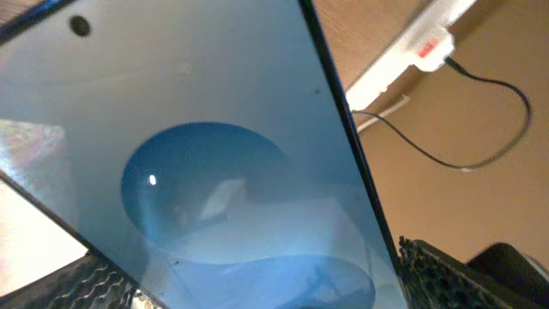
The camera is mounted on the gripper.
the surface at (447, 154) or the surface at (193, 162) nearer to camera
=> surface at (193, 162)
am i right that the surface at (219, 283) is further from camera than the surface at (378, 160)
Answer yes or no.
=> No.
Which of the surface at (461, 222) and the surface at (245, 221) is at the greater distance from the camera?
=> surface at (461, 222)
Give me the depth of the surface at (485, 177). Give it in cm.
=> 67.8
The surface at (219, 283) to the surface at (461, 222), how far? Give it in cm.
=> 81.3
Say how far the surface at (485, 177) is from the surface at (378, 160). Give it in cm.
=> 26.1
